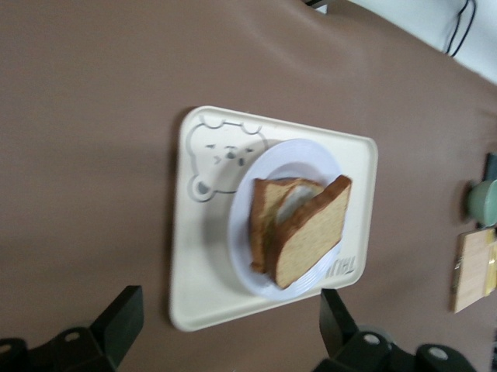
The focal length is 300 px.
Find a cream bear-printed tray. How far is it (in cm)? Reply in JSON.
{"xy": [221, 139], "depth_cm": 36.6}
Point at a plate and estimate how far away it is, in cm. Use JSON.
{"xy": [293, 158], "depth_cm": 39.8}
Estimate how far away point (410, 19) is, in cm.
58.9
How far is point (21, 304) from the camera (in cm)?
26.6
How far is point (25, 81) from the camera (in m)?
0.25
